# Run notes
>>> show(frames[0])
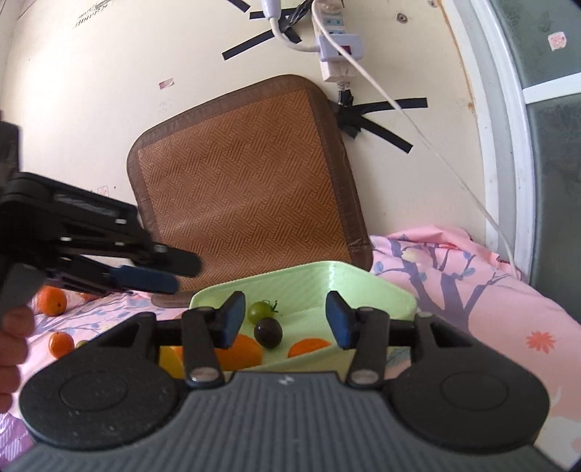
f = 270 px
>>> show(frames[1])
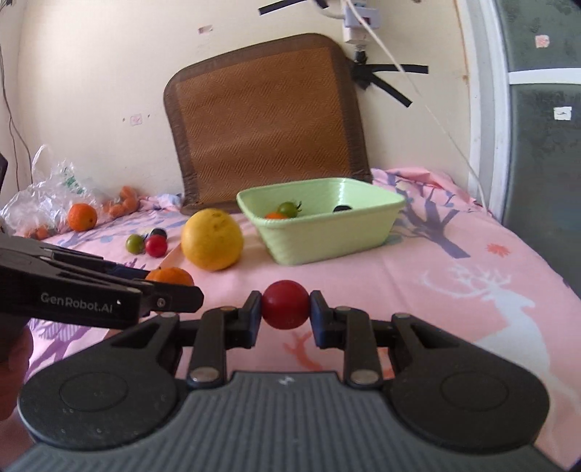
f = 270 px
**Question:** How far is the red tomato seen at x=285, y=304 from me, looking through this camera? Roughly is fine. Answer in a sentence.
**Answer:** The red tomato seen at x=285, y=304 lies at roughly 13 cm from the camera.

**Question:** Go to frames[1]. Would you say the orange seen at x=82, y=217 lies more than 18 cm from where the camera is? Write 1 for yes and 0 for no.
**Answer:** 1

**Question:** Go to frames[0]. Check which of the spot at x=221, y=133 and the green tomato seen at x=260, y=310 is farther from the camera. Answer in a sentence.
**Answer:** Of the spot at x=221, y=133 and the green tomato seen at x=260, y=310, the one farther from the camera is the spot at x=221, y=133.

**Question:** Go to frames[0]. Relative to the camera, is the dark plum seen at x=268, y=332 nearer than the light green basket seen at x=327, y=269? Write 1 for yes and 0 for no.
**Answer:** 1

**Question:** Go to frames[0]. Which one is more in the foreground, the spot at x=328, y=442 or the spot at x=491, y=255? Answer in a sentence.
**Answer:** The spot at x=328, y=442 and the spot at x=491, y=255 differ in depth, and the closer of them is the spot at x=328, y=442.

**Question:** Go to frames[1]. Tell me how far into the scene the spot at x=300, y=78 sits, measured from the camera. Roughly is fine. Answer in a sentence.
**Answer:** The camera sees the spot at x=300, y=78 at a depth of 45 cm.

